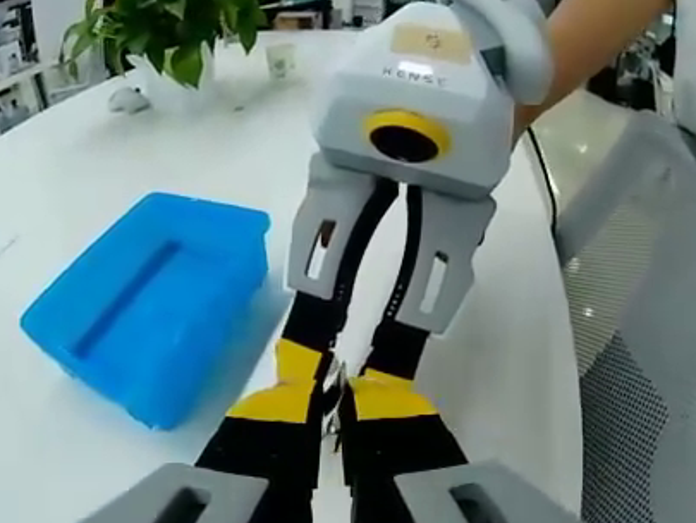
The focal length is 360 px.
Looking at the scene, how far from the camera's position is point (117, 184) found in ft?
1.279

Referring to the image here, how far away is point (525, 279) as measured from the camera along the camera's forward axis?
0.287 m

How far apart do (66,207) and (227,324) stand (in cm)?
31.2

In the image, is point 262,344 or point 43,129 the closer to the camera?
point 262,344

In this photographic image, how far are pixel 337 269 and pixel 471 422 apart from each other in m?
0.131

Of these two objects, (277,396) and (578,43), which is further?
(578,43)

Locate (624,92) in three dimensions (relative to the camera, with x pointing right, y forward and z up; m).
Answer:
(3.701, 3.329, 2.042)

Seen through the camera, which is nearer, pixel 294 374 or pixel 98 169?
pixel 294 374

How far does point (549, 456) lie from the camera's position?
6.79 inches

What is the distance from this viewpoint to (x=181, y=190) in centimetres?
38.2

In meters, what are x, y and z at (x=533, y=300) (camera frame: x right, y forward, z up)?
(0.151, 0.268, -0.035)

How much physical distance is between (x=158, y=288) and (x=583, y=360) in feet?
1.166

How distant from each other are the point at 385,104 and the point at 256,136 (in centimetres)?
44.1

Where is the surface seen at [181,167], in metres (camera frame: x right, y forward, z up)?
(-0.216, 0.424, 0.118)

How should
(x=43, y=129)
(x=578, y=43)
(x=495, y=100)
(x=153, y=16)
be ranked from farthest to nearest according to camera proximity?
(x=43, y=129) → (x=153, y=16) → (x=578, y=43) → (x=495, y=100)

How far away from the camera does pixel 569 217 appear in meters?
0.326

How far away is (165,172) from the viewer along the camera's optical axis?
1.349 ft

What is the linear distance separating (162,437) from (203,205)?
17.8 centimetres

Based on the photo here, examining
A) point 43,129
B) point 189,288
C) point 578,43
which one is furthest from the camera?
point 43,129

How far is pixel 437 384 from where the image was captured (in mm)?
218

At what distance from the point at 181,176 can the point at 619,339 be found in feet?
1.604

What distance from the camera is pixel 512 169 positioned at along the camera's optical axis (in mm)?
435

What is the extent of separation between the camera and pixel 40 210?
34.4 centimetres
